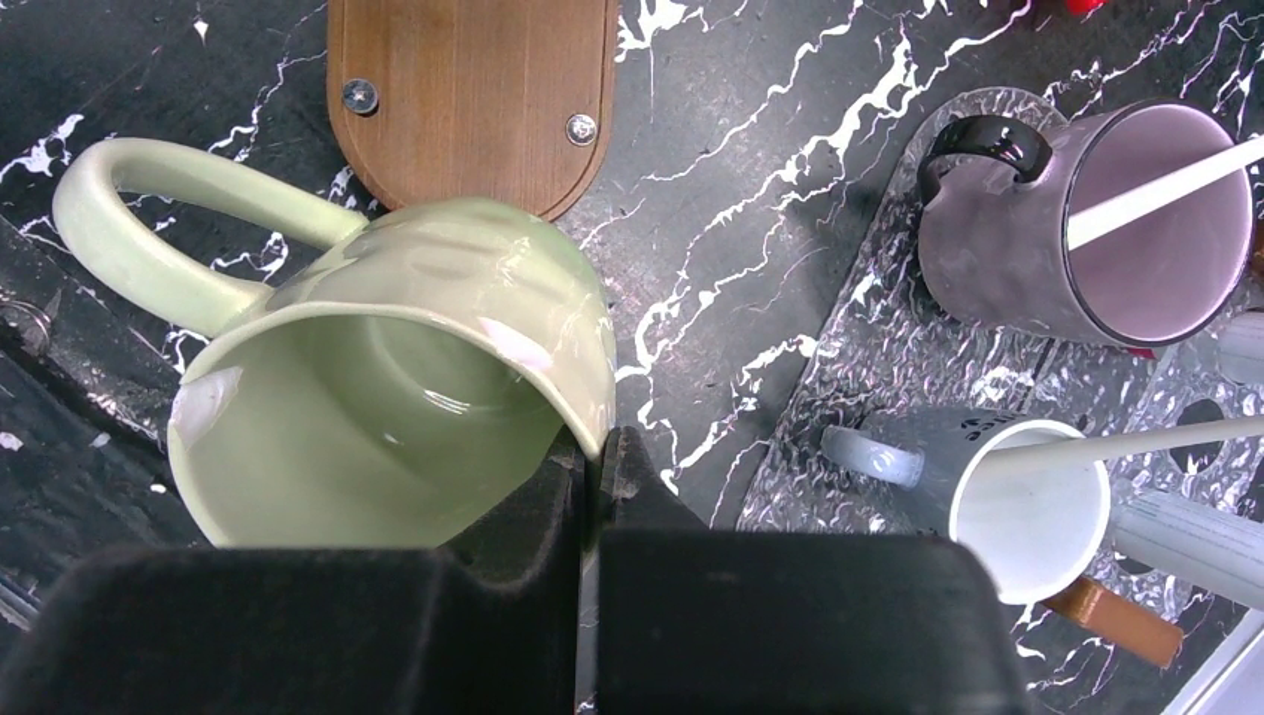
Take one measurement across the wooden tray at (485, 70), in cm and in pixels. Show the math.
Physical size ~ 9.8 cm
Edges: (330, 109), (608, 109)
Apparent size = 608 - 330 = 278 px
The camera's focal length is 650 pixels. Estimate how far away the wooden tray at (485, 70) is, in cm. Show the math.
Depth = focal length * physical size / apparent size = 650 * 9.8 / 278 = 22.9 cm
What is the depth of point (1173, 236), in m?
0.256
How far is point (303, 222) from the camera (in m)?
0.148
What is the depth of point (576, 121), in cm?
24.0
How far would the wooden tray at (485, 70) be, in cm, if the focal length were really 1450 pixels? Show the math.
Depth = focal length * physical size / apparent size = 1450 * 9.8 / 278 = 51.1 cm
